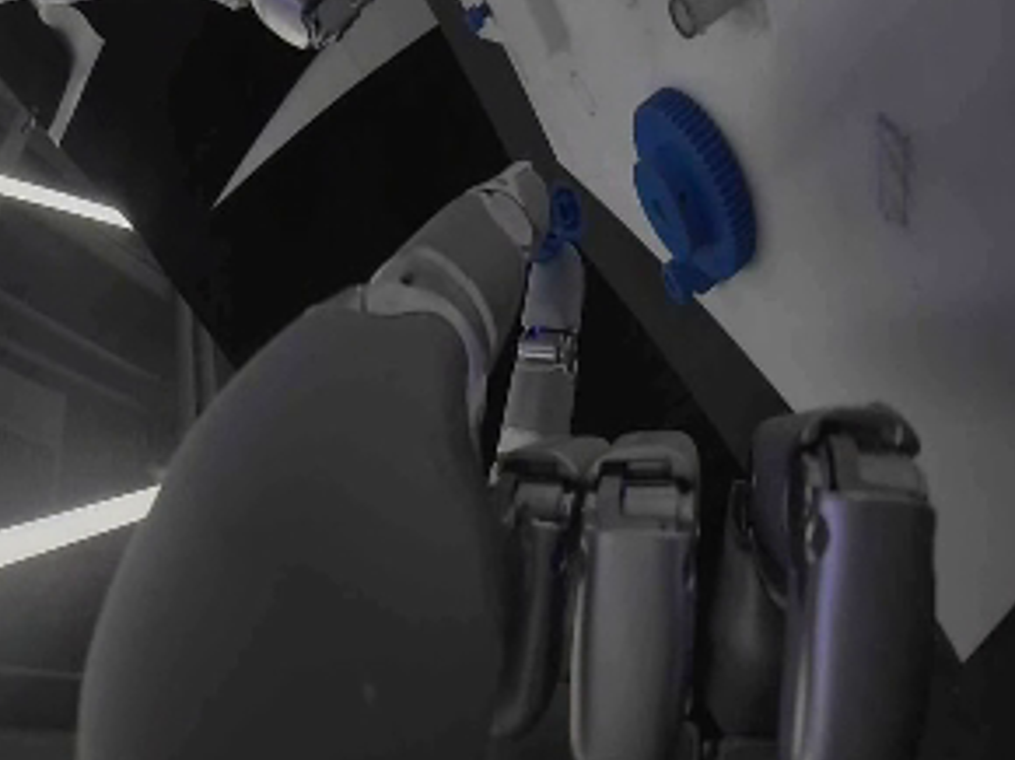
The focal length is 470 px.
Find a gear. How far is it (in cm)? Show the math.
Location: (694, 190)
Opposite edges: (661, 93), (724, 283)
Apparent span = sqrt((724 - 661)^2 + (283 - 93)^2) = 200 px
Physical span: about 6.0 cm
Depth = focal length * physical span / apparent span = 470 * 6.0 / 200 = 14.1 cm
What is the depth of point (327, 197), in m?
1.309
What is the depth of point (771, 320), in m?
0.152
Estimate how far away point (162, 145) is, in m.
1.184
